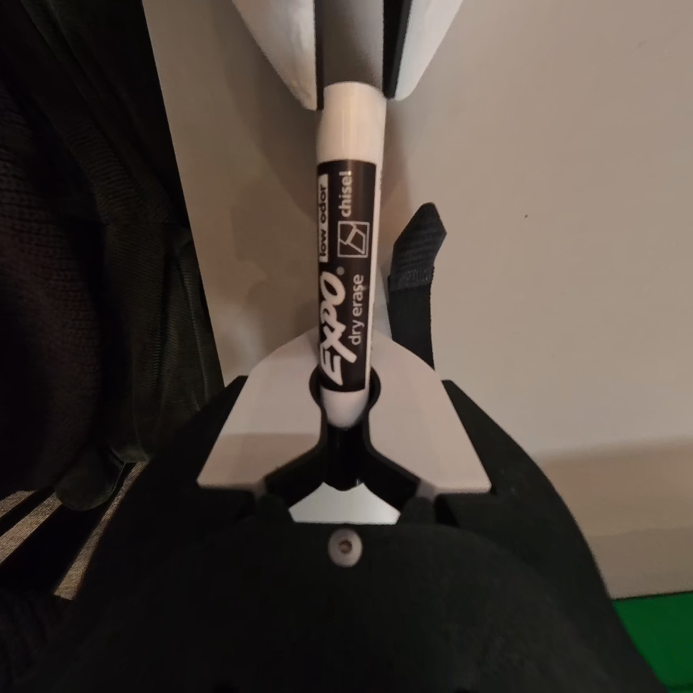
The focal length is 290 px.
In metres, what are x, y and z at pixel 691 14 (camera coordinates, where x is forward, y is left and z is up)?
(0.123, -0.145, 0.140)

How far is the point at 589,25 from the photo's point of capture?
0.124 m

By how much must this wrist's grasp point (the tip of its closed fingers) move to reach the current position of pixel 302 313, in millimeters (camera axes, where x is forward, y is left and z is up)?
(16, 24, 11)

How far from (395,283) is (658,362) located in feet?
0.542

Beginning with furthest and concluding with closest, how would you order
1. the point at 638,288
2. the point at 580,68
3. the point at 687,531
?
the point at 687,531
the point at 638,288
the point at 580,68

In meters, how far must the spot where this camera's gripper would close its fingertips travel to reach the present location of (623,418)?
0.182

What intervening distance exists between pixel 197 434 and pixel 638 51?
0.230 meters

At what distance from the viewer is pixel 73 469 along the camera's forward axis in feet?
0.781

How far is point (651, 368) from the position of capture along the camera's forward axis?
16.9 centimetres

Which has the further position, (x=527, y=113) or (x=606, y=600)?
(x=527, y=113)

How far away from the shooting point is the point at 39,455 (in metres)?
0.213

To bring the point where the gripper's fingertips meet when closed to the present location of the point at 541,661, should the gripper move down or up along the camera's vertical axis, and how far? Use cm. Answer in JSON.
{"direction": "down", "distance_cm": 5.0}

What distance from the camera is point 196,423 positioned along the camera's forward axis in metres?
0.079

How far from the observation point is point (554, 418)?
0.590 ft

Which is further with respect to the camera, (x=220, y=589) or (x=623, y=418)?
(x=623, y=418)

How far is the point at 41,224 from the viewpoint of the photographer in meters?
0.152

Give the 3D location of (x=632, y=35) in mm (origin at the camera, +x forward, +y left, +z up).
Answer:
(125, -123, 134)

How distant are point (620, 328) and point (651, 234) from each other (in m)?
0.050

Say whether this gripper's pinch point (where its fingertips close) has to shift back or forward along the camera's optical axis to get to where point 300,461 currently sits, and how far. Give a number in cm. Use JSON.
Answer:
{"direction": "back", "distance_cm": 7.7}

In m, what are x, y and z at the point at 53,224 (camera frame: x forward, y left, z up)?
(0.157, 0.158, 0.066)

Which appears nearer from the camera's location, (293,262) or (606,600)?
(606,600)

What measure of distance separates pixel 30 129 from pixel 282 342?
185mm

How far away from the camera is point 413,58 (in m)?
0.063

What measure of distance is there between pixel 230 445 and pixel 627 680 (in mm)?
78

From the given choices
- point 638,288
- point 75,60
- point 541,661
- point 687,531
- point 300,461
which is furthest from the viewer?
point 687,531

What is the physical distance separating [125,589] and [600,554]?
0.297 m

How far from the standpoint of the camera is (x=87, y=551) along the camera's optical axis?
1.148 m
